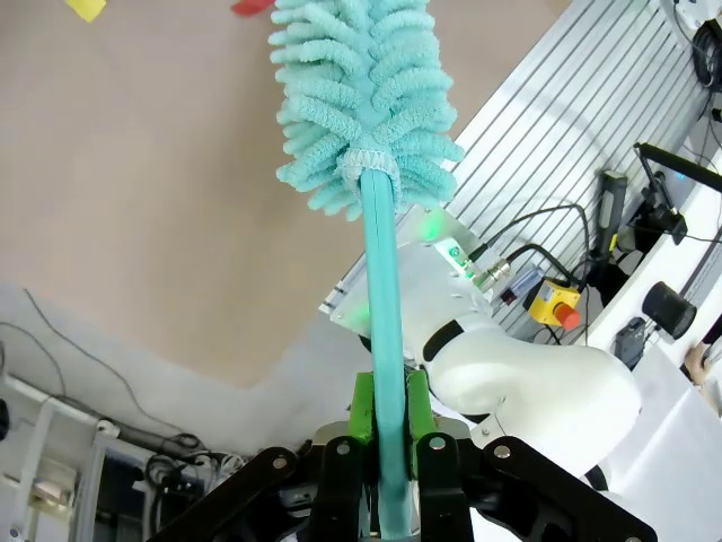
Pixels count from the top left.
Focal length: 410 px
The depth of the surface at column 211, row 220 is 0.369 metres.
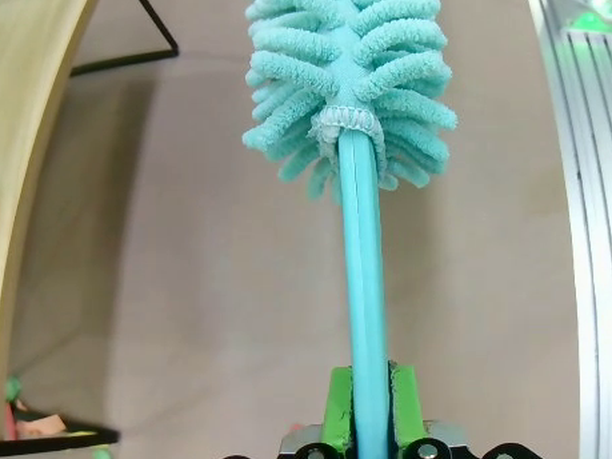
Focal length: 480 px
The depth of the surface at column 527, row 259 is 0.372 metres.
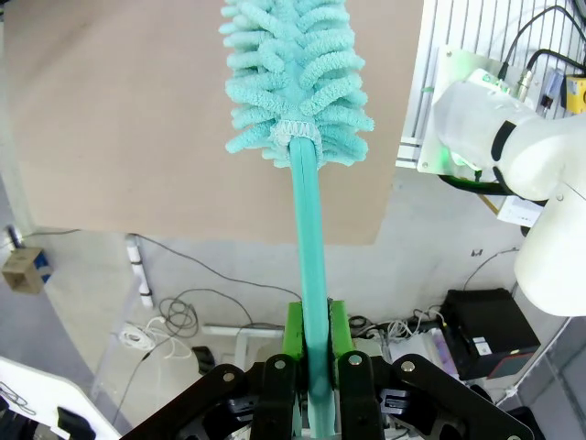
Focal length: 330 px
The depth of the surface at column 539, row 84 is 0.479 metres.
